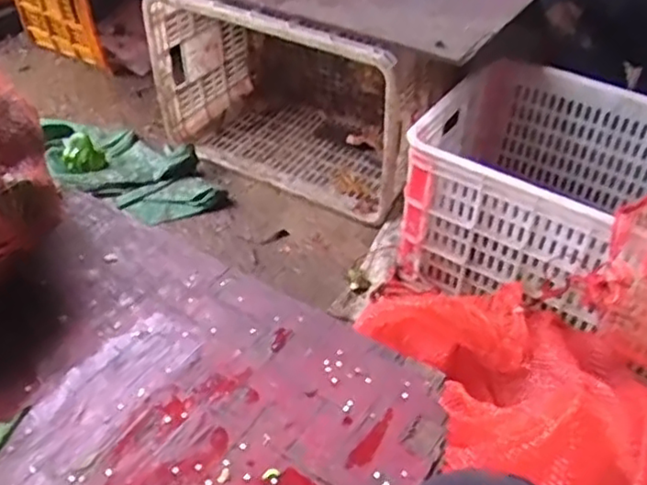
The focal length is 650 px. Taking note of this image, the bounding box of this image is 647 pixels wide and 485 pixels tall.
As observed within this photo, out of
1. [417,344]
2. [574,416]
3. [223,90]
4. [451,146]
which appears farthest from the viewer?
[223,90]

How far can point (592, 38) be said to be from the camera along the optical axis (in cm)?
115.6

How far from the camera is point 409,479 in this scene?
1.649ft

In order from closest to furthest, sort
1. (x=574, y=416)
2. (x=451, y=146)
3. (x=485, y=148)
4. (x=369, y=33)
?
(x=574, y=416)
(x=369, y=33)
(x=451, y=146)
(x=485, y=148)

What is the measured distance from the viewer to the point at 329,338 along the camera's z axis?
1.996 ft

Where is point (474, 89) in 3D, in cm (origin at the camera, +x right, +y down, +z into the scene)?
(26.2, -26.7, 113.5)

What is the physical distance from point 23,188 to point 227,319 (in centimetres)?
22.0

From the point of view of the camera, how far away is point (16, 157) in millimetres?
633

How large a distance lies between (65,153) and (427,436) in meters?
1.028

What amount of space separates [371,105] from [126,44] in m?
0.681

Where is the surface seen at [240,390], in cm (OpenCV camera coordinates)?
(-7.1, 12.7, 56.6)

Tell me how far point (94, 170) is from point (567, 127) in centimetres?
90.8

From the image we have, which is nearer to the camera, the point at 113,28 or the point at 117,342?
the point at 117,342

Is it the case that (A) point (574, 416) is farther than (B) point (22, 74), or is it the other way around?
(B) point (22, 74)

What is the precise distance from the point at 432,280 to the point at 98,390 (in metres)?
0.664

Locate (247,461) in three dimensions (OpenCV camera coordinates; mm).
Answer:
(-60, 172, 517)

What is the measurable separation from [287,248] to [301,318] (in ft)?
1.859

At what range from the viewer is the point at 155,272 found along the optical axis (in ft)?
2.196

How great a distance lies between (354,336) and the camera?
0.605 m

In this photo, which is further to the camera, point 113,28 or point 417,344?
point 113,28

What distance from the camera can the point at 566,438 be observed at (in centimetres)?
56.9

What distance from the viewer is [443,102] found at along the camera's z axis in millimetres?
1045

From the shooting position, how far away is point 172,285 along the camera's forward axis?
2.150ft
